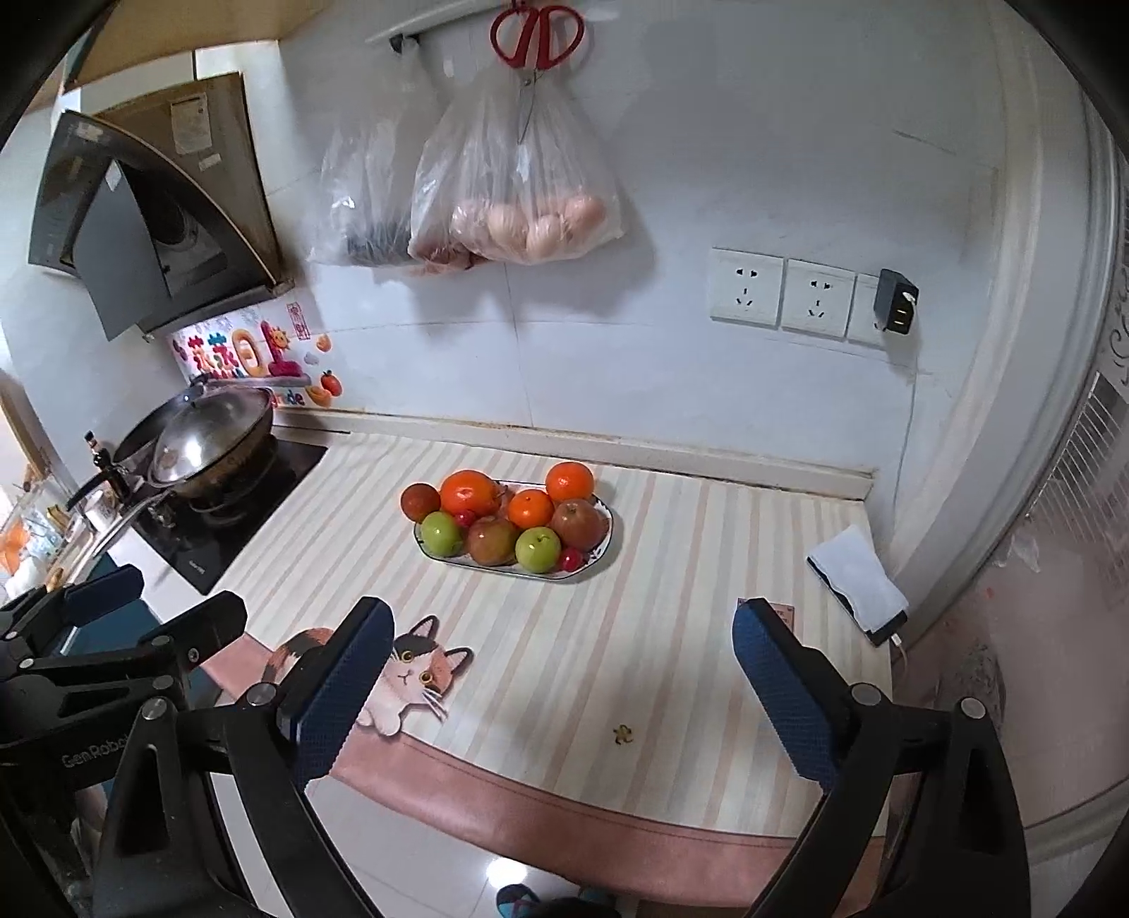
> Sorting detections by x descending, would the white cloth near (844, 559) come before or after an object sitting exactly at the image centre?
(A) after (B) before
(B)
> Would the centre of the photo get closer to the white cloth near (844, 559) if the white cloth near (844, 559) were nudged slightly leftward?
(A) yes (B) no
(A)
